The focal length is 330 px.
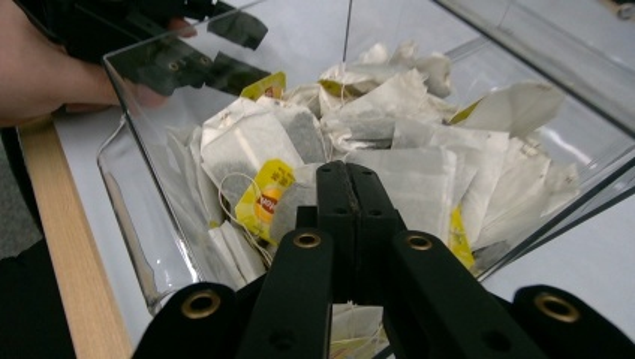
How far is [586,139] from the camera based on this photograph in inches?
9.27

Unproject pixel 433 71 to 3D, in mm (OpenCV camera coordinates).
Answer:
(66, -62, 184)

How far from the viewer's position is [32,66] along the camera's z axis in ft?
0.593

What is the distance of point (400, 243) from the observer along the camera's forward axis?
2.87 inches

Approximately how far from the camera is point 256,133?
5.86 inches

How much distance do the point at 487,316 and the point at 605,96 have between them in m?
0.304

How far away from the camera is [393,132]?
15.3 centimetres

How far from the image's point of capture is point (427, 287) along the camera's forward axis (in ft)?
0.194

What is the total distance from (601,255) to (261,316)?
22.8cm

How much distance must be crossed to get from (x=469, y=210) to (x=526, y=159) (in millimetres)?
32

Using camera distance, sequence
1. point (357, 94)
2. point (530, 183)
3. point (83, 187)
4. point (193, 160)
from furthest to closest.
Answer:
point (83, 187), point (357, 94), point (193, 160), point (530, 183)

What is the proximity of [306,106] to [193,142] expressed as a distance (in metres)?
0.062

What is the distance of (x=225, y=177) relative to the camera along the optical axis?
5.76 inches

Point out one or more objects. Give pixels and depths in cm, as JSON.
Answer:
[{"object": "white tea bag", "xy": [405, 180], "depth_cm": 12.7}]

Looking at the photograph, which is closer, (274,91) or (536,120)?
(536,120)

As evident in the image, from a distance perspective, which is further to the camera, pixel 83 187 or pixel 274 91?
pixel 83 187

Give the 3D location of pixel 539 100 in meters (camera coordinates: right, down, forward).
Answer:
(0.092, -0.032, 0.134)

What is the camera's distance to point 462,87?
257mm
